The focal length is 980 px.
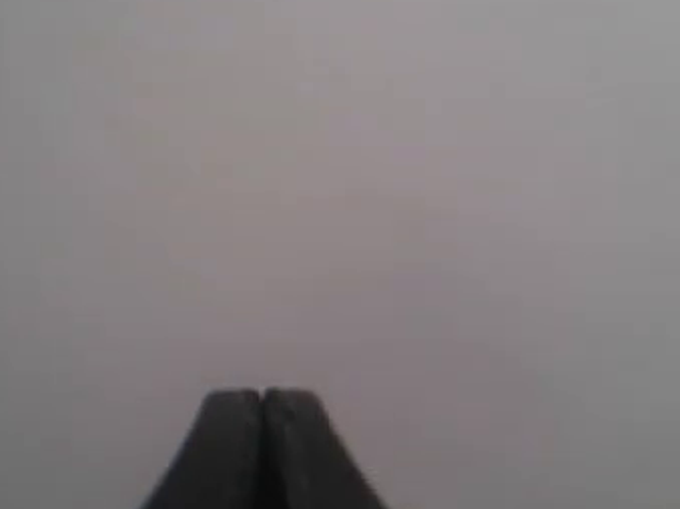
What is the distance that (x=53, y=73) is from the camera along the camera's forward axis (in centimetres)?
34.4

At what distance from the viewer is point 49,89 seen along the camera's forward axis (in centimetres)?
34.3

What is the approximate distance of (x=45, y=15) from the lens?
1.134 feet

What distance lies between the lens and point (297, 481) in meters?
0.094

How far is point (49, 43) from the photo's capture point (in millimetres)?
345

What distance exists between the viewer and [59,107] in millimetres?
343
